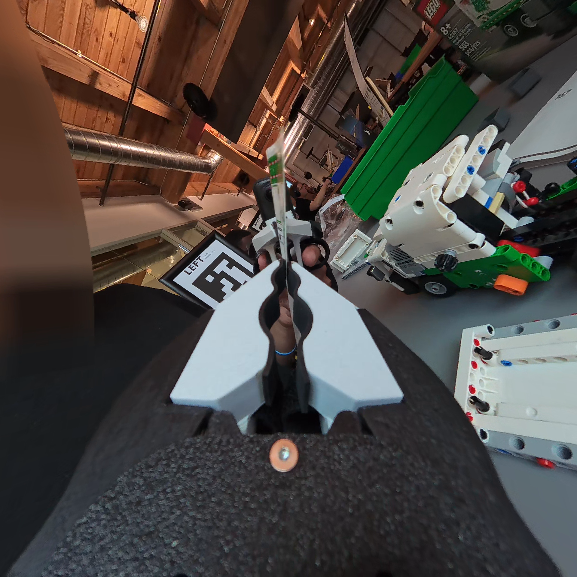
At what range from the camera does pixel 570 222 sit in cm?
13.1

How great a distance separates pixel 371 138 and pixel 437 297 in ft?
4.574

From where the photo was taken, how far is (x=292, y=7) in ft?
10.716

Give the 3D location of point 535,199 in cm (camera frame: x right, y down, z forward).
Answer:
(16.0, -5.7, 15.7)

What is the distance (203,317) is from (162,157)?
3.460 meters

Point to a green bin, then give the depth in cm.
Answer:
(415, 150), 48.8 cm

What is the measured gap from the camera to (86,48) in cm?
229.9

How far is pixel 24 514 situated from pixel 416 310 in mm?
339

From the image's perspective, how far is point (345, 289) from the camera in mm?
490

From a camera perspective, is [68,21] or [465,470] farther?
[68,21]

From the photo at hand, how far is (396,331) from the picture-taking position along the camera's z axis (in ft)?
0.859

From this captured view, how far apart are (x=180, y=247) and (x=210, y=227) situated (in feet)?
3.315

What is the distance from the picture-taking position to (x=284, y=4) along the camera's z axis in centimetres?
322.0

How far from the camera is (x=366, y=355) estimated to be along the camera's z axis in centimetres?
7.6

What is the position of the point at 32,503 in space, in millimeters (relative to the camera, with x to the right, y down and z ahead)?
(-167, 140, 157)

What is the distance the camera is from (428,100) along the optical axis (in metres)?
0.449

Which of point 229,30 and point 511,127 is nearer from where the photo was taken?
point 511,127

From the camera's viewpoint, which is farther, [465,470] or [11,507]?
[11,507]
